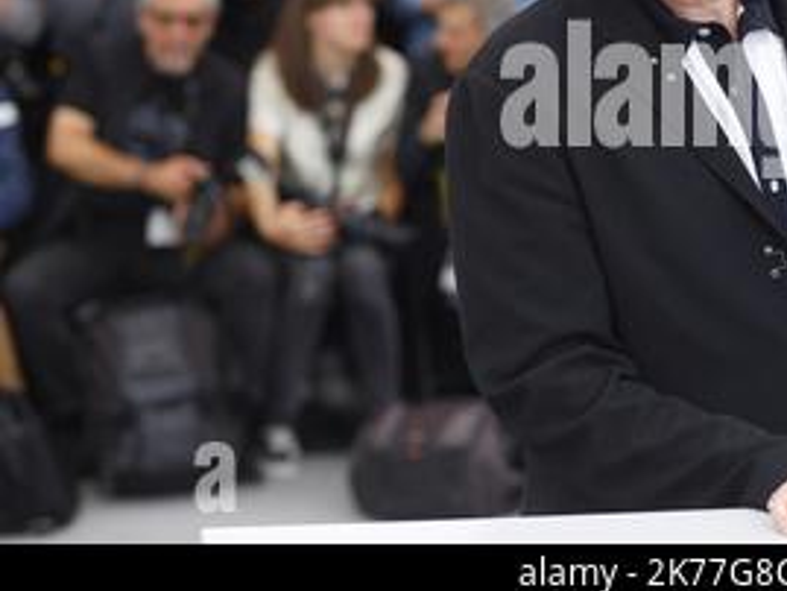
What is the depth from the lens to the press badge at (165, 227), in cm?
1188.3
